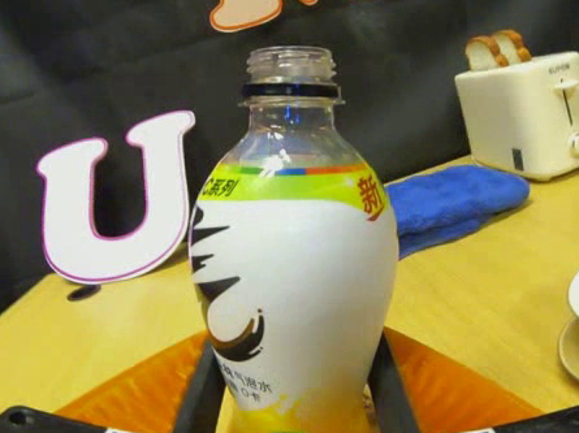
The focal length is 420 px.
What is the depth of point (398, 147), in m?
0.70
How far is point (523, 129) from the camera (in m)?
0.45
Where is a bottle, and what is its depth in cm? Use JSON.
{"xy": [292, 221], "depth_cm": 9.3}
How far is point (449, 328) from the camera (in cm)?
24.4
